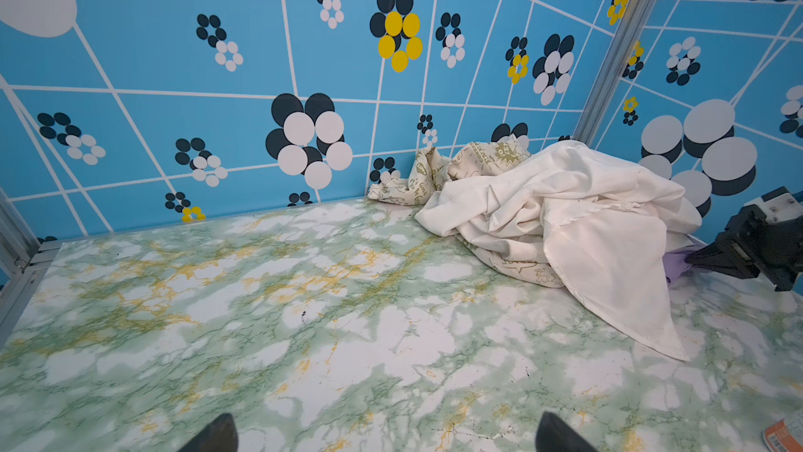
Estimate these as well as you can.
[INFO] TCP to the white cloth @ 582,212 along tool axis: 33.7 centimetres
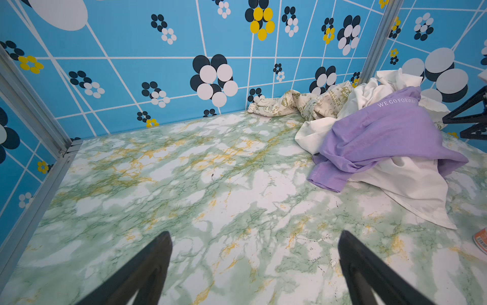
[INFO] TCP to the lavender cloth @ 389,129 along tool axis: 26.6 centimetres
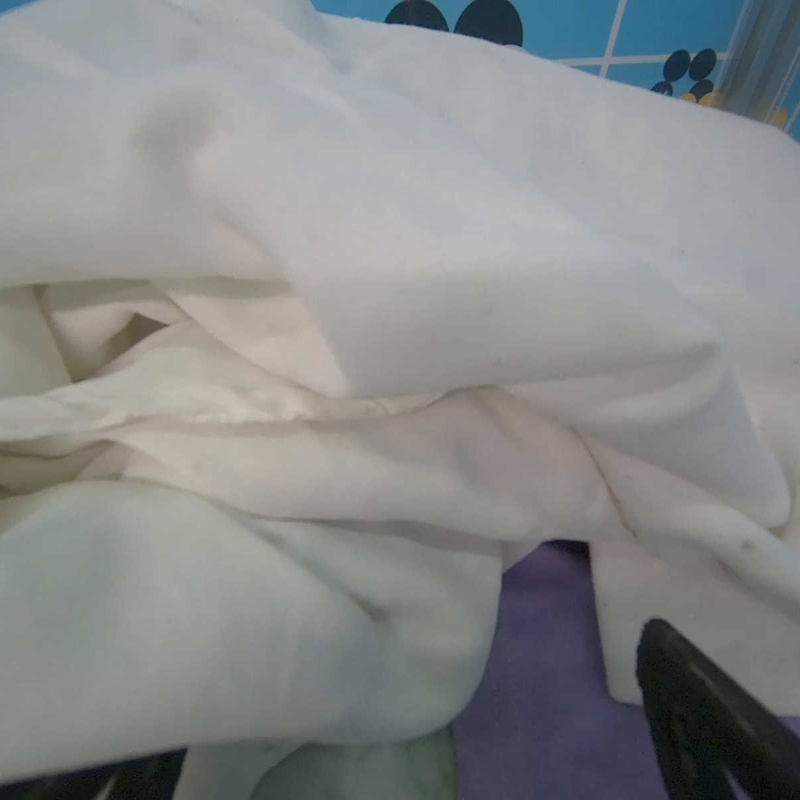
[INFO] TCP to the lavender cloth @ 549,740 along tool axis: 0.7 centimetres
